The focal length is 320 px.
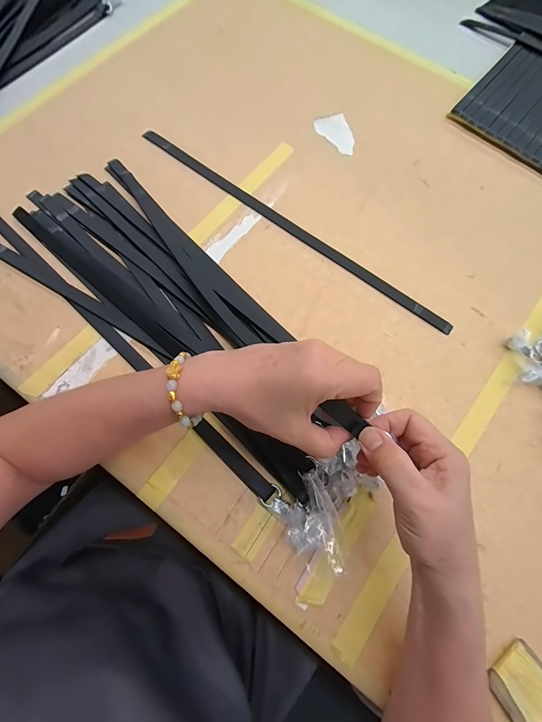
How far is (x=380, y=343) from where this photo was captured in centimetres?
39.0

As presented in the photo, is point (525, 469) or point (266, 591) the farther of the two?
point (525, 469)

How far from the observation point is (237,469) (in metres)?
0.332

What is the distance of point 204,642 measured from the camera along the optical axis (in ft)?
1.142

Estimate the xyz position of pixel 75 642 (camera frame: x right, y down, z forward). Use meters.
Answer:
(-0.149, 0.215, 0.245)

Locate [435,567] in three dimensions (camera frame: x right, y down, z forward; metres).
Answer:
(0.111, 0.139, 0.216)

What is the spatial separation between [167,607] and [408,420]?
34.8cm

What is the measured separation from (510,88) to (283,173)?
0.412 meters

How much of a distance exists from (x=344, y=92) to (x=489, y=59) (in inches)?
11.73

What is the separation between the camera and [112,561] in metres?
0.398

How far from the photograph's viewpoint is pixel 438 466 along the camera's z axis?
0.233m

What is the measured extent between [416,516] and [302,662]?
0.392 m

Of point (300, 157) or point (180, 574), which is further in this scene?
point (300, 157)

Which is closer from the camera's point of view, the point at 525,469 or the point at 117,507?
the point at 525,469

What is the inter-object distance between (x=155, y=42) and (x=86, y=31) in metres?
0.130

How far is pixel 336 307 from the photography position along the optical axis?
40.4 cm

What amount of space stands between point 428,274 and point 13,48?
733 mm

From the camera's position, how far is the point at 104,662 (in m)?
0.241

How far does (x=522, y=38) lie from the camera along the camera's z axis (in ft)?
1.855

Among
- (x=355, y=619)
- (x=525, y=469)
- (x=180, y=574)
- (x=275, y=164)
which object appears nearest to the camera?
(x=355, y=619)

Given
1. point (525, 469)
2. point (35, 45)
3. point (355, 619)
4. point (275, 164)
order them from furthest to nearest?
point (35, 45) → point (275, 164) → point (525, 469) → point (355, 619)

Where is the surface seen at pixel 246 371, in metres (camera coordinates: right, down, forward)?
(-0.018, 0.008, 0.235)

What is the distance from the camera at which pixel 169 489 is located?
1.051 feet
